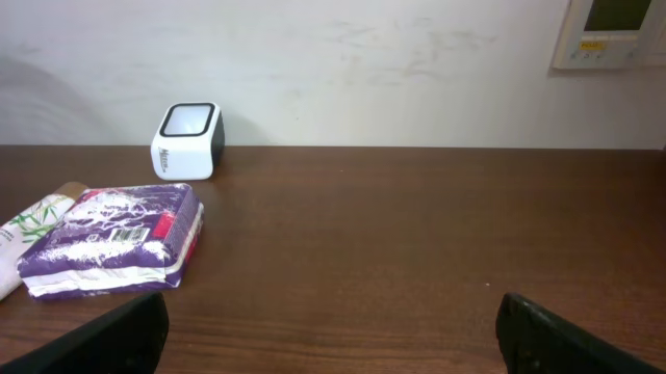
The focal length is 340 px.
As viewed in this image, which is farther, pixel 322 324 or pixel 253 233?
pixel 253 233

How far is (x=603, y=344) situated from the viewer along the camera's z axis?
6.5 centimetres

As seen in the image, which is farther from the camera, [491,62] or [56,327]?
[491,62]

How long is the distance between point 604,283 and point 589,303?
0.041 m

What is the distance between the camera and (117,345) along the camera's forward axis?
0.074 metres

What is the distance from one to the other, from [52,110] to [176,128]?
1.003 feet

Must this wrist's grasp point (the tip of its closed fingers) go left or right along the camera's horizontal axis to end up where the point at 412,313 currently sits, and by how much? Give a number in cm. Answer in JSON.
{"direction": "right", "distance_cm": 7.4}

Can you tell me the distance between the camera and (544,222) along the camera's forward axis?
413mm

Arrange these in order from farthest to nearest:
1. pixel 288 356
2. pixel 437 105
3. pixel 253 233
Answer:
pixel 437 105 > pixel 253 233 > pixel 288 356

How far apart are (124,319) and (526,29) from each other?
62.4cm

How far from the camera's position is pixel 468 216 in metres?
0.429

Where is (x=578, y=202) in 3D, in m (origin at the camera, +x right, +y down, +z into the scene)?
(0.338, 0.022, 0.456)

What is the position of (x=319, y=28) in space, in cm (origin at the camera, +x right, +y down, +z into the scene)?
(-1.6, -24.8, 53.1)

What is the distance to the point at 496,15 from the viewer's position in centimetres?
50.8

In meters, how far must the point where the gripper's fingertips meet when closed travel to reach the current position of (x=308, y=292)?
0.238

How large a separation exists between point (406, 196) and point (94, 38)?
0.569 meters

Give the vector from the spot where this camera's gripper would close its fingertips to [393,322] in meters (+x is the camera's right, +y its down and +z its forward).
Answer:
(0.055, 0.084, 0.197)

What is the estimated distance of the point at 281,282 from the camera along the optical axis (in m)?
0.335

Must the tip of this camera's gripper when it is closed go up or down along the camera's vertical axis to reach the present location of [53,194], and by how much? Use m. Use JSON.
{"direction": "up", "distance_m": 0.024}

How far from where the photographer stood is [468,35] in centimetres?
52.4

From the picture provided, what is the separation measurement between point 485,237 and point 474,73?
0.301m

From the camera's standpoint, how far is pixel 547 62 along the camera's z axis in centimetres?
54.0

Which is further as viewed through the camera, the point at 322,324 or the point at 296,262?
the point at 296,262

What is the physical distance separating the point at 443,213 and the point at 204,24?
1.530ft

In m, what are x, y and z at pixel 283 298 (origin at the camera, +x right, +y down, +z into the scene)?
(-0.043, 0.106, 0.316)

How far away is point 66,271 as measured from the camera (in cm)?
29.9

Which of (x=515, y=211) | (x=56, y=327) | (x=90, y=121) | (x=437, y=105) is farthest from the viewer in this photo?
(x=90, y=121)
